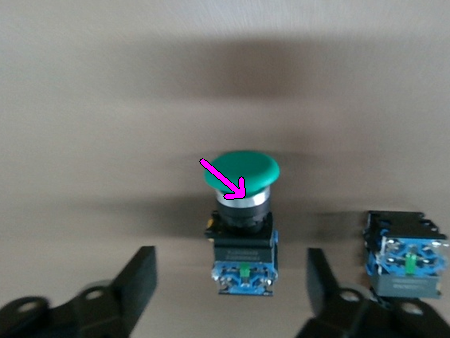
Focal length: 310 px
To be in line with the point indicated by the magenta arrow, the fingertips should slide 5 millimeters right.
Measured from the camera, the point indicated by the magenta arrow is 157 millimeters away.
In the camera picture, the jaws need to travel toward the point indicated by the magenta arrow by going up.
